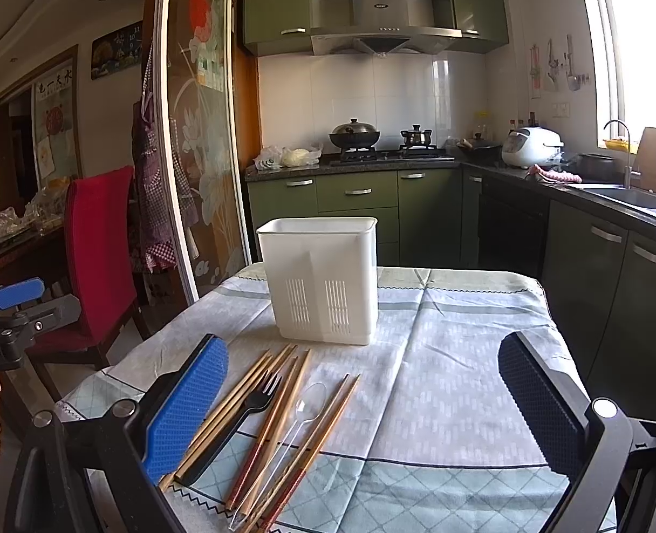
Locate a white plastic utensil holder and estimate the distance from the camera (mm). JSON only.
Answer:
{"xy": [321, 280], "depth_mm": 403}

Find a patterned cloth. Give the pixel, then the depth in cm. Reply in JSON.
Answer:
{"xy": [443, 404], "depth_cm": 31.3}

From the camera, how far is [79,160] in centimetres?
229.7

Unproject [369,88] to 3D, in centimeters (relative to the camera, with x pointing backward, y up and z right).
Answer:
(-211.2, 126.0, 27.4)

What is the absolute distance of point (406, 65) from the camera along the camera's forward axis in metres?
2.042

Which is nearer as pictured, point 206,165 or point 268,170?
point 206,165

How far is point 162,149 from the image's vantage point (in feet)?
3.018

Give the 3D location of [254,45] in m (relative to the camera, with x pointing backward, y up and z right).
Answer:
(-1.742, 1.386, -0.500)

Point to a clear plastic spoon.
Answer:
(302, 412)

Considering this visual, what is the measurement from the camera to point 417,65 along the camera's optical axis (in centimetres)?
203.7

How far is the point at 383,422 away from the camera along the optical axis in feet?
0.999

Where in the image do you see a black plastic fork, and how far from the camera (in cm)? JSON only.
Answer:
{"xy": [260, 400], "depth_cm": 34.7}

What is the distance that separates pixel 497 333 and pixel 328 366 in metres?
0.232

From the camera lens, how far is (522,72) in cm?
162.6

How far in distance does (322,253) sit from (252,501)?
276 mm

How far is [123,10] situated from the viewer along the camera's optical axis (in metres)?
1.798

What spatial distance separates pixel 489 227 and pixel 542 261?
1.556 feet

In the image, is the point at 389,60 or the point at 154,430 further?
the point at 389,60

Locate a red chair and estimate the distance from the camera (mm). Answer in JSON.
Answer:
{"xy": [97, 258], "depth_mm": 982}

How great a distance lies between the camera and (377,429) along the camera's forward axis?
298 millimetres

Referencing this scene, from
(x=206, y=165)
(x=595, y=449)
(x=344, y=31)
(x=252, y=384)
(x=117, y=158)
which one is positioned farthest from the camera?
(x=117, y=158)

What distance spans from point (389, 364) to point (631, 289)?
0.754 meters
